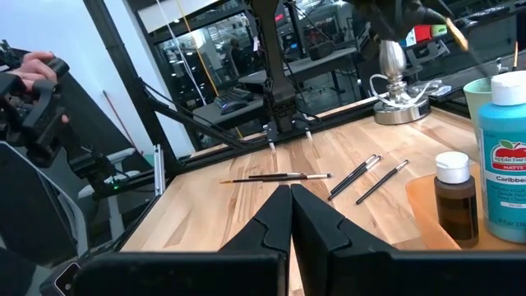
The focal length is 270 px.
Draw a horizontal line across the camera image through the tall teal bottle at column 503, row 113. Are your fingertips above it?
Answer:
no
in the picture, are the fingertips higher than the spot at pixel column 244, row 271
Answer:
yes
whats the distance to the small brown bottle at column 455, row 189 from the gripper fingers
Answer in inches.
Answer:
8.5 inches
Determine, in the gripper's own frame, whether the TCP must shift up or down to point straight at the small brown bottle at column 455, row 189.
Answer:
down
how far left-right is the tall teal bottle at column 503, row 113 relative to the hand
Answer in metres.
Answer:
0.186 metres to the right
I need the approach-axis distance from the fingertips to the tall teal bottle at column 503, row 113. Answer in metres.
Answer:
0.123 metres
